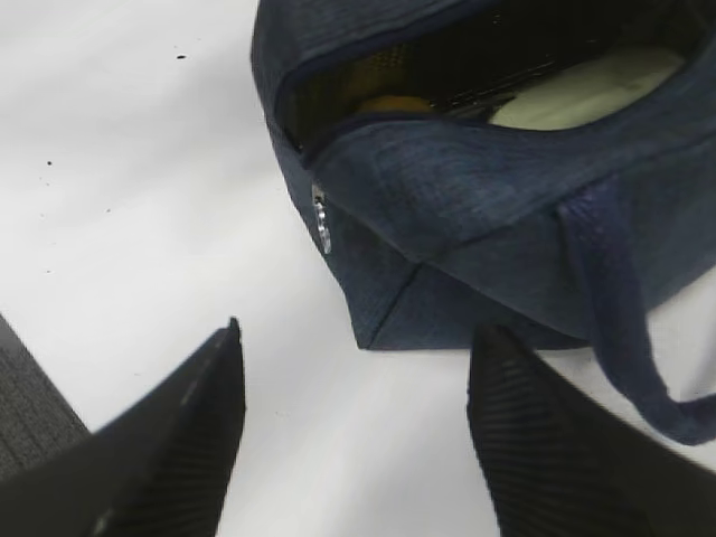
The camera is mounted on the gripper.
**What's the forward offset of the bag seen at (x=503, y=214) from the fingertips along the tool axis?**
3.0 centimeters

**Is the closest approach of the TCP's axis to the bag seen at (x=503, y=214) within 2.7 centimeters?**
no

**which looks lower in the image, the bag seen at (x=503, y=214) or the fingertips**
the fingertips

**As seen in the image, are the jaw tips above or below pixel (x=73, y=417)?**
above

